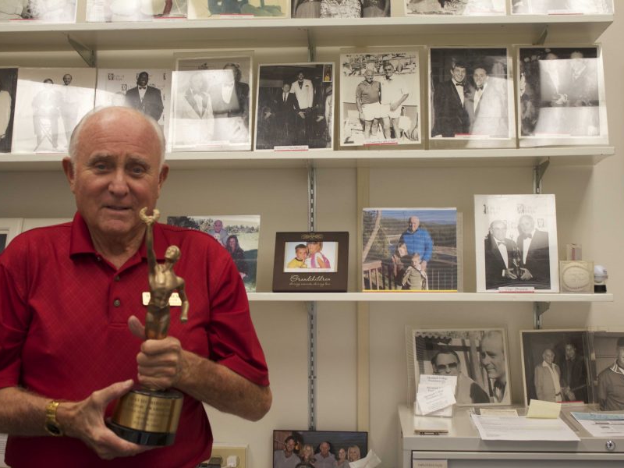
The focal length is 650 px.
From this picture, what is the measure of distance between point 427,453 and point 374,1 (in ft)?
4.78

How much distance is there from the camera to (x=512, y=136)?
6.98 feet

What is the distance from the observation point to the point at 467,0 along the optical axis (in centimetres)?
215

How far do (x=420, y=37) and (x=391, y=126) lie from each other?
0.38 meters

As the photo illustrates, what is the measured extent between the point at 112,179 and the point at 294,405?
1293 millimetres

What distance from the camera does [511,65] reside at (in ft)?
7.14

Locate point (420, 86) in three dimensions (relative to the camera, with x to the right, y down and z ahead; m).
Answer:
(0.37, -0.51, 2.23)

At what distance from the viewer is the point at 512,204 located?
2.16m

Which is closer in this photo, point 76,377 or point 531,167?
point 76,377

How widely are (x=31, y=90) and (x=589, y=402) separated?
2197 millimetres

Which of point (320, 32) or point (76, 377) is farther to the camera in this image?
point (320, 32)

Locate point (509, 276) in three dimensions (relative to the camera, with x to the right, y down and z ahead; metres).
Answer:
(0.64, 0.14, 2.10)

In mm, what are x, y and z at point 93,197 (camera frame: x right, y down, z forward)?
(-449, -75, 1334)

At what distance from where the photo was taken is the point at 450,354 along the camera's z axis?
2264 millimetres

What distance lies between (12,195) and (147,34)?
0.81 meters

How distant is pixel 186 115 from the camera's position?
2.20 meters

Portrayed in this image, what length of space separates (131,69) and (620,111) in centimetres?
175

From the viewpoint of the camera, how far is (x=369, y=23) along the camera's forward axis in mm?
2079

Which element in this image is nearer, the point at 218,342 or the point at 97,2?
the point at 218,342

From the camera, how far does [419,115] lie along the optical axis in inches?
85.8

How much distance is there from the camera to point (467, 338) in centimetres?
228
